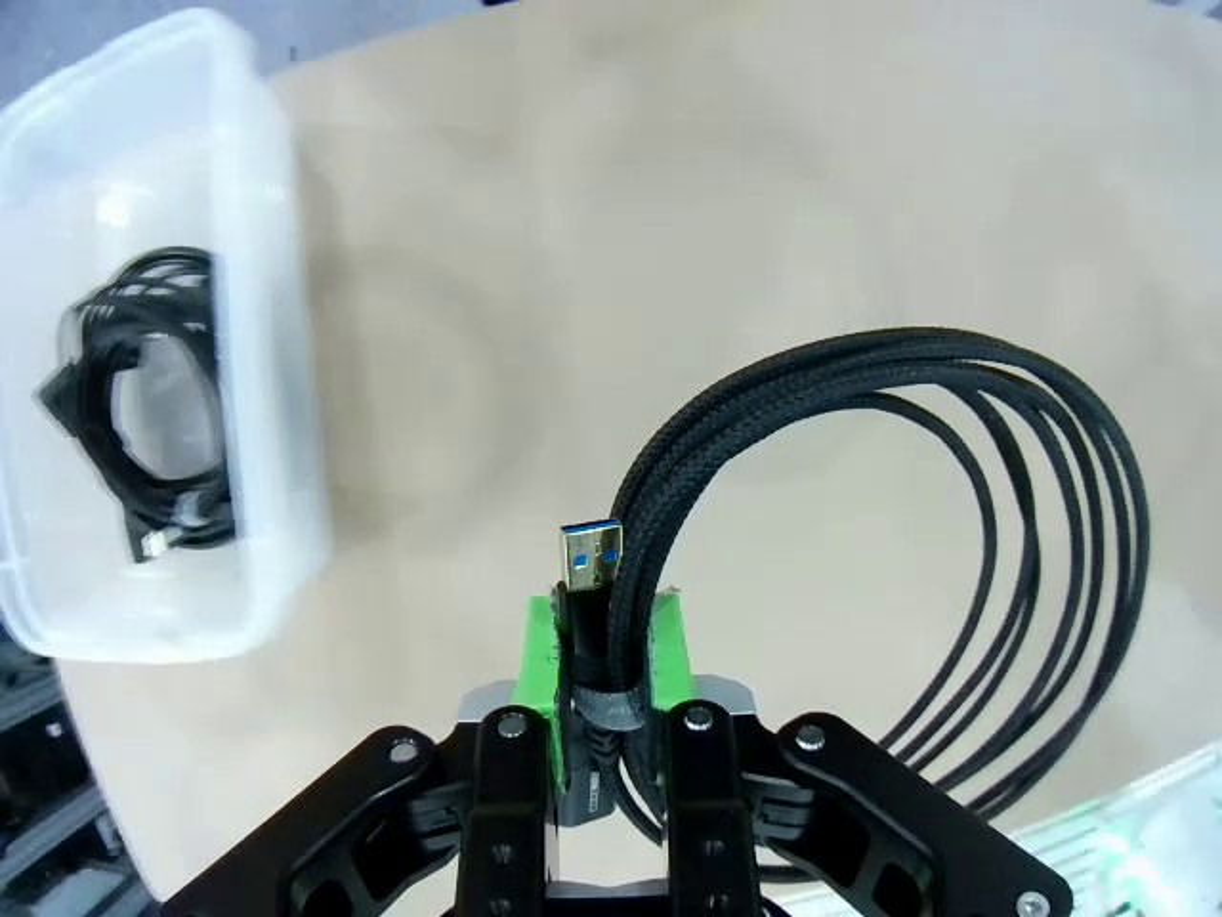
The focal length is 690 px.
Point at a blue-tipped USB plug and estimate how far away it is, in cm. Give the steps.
Position in the image: (590, 554)
Edge pixels: (564, 555), (621, 555)
Apparent size = 621 - 564 = 57 px
Physical size ≈ 1.1 cm
Depth = focal length · physical size / apparent size = 690 · 1.1 / 57 = 13.3 cm
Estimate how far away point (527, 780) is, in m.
0.094
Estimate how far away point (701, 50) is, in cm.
35.7
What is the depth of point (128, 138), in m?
0.342
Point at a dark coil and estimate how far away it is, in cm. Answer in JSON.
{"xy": [140, 411], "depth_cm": 38.2}
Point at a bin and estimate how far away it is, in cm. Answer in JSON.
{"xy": [249, 249], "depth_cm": 28.2}
